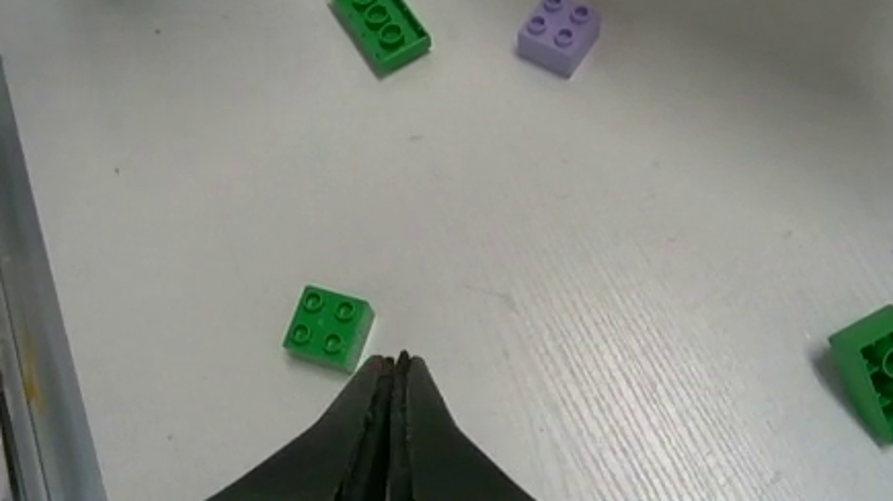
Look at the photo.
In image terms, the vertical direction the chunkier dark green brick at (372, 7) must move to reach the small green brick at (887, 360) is down.
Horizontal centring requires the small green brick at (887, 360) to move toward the left.
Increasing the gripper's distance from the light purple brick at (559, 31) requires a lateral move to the left.
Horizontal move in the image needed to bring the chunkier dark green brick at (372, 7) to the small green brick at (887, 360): right.
